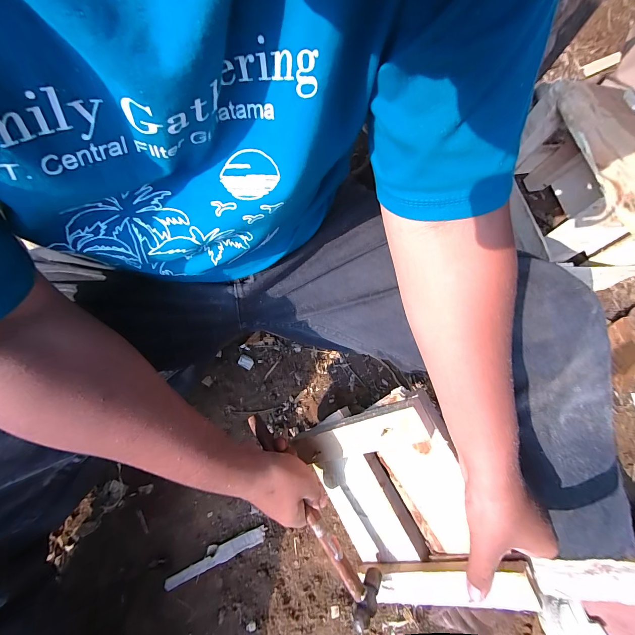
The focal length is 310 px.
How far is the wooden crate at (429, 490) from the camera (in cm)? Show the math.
Opposite edges: (411, 393), (538, 612)
Physical size ≈ 29.7 cm
Size in the image = √((538 - 411)² + (612 - 393)²) = 253 px
Distance from the camera = focal length × physical size / size in the image = 310 × 29.7 / 253 = 36.4 cm
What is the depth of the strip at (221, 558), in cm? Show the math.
Opposite edges: (164, 584), (266, 531)
Physical size ≈ 14.3 cm
Size in the image = √((266 - 164)² + (584 - 531)²) = 115 px
Distance from the camera = focal length × physical size / size in the image = 310 × 14.3 / 115 = 38.5 cm
